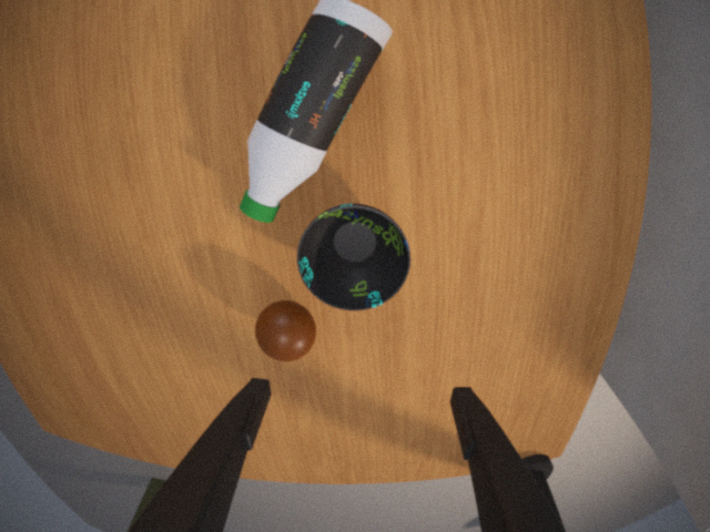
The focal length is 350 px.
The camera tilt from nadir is 24°.
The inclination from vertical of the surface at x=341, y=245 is 89°.
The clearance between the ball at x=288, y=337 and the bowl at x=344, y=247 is 2.9 cm.
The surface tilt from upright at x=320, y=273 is 29°.
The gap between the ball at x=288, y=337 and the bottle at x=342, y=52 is 7.6 cm.
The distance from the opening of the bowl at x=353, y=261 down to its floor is 4.3 cm.
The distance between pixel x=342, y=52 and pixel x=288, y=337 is 22.1 cm.
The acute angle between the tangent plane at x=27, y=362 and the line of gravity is 90°.
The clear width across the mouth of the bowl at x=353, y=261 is 8.3 cm.
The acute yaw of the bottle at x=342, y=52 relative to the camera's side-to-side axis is 62°.
